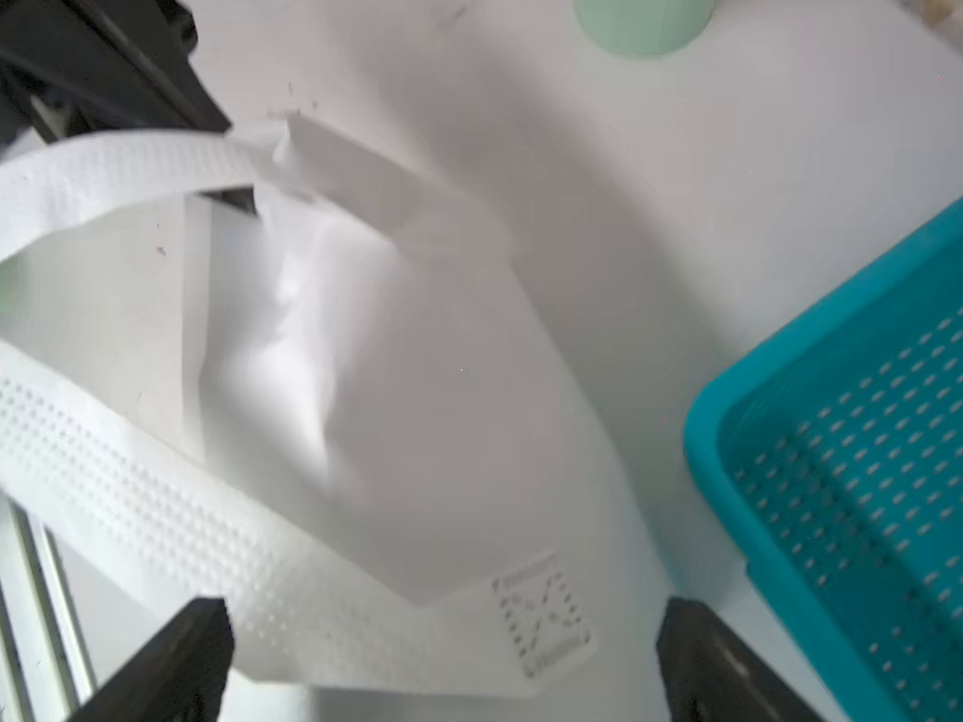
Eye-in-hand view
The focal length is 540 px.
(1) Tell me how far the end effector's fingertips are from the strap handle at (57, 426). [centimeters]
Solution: About 8.6 centimeters.
